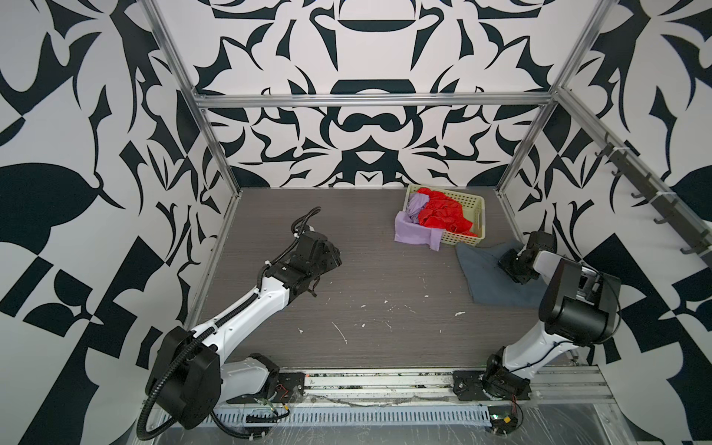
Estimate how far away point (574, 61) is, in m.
0.846
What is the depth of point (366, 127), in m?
1.051
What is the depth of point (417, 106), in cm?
99.6
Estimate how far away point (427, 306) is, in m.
0.907
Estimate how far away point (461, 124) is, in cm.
104.6
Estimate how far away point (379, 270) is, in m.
0.981
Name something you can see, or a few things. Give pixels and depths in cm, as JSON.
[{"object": "red t shirt", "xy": [442, 211], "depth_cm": 102.4}]
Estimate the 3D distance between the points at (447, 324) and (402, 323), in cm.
13.7
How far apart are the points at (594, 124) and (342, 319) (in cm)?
90.9
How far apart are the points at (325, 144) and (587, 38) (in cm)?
87.1
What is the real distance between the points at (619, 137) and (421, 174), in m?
0.643
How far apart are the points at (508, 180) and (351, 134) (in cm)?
70.6
